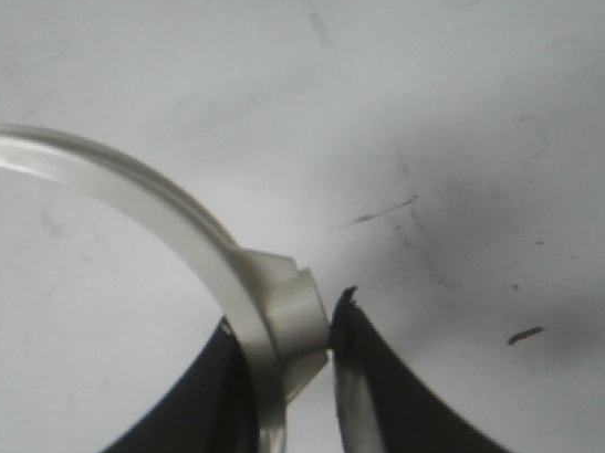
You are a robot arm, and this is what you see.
**Quick sanity check: point (584, 45) more than 40 cm out from the camera? Yes or no?**
No.

**Quick sanity check: point (319, 217) more than 50 cm out from the camera? Yes or no?**
No.

**Quick sanity check: point (456, 41) more than 40 cm out from the camera? Yes or no?**
No.

**Quick sanity check: point (385, 301) more than 10 cm out from the camera? Yes or no?**
Yes.

**Quick sanity check: point (317, 228) more than 40 cm out from the camera? Yes or no?**
No.

**Quick sanity check: point (73, 185) more than 4.8 cm out from the camera? Yes or no?**
Yes.

